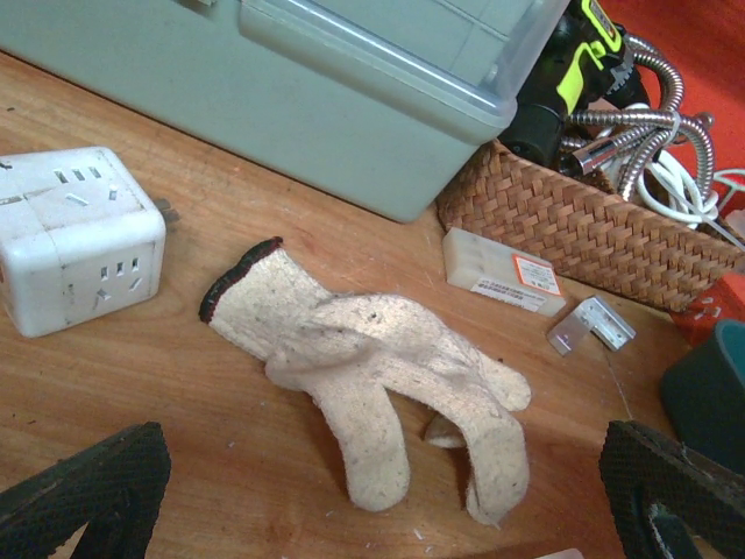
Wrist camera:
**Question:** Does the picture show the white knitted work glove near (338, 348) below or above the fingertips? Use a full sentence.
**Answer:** The white knitted work glove near (338, 348) appears above the fingertips in the picture.

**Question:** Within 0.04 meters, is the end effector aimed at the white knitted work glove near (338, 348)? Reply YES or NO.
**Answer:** NO.

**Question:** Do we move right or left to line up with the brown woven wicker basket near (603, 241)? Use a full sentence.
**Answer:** Horizontally, the brown woven wicker basket near (603, 241) is offset from the gripper to the right.

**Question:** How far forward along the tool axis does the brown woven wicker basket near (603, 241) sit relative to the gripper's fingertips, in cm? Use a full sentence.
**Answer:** Moving straight along its axis, the tool tip reaches the level of the brown woven wicker basket near (603, 241) after 27.7 centimeters.

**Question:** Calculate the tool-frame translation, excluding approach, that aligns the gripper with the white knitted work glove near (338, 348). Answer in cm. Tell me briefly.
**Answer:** Move 2.3 centimeters left and 5.7 centimeters down.

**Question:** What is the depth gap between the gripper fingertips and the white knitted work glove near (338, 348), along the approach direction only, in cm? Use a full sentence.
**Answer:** The gripper's remaining advance to be level with the white knitted work glove near (338, 348) is 12.2 centimeters.

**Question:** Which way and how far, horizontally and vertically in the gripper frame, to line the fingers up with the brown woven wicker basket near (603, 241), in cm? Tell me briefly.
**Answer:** Move 17.8 centimeters right and 5.5 centimeters down.

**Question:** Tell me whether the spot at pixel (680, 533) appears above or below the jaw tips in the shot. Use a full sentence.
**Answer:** The spot at pixel (680, 533) appears below the jaw tips in the shot.

